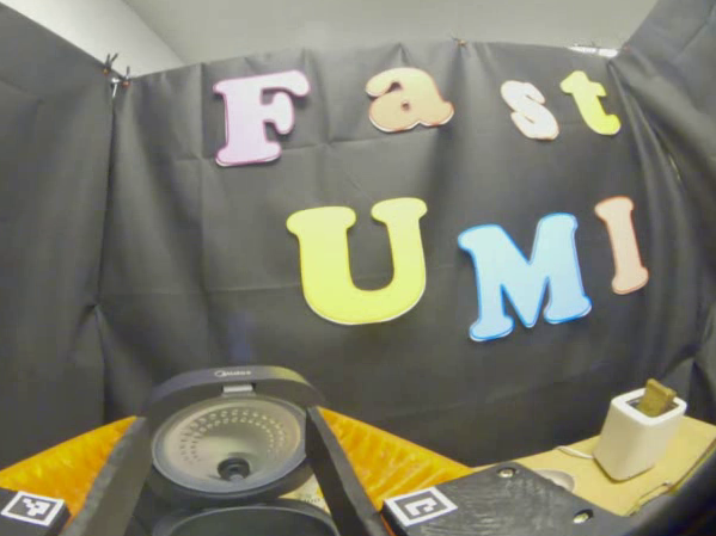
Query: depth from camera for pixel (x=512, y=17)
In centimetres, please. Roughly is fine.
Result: Its depth is about 209 centimetres.
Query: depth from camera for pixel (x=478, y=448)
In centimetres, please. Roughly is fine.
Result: Its depth is about 87 centimetres.
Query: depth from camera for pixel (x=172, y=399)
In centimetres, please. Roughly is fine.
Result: Its depth is about 38 centimetres.
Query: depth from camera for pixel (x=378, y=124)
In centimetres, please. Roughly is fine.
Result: Its depth is about 104 centimetres.
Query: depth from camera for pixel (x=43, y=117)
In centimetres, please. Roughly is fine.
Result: Its depth is about 71 centimetres.
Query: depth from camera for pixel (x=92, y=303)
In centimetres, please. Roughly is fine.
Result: Its depth is about 86 centimetres.
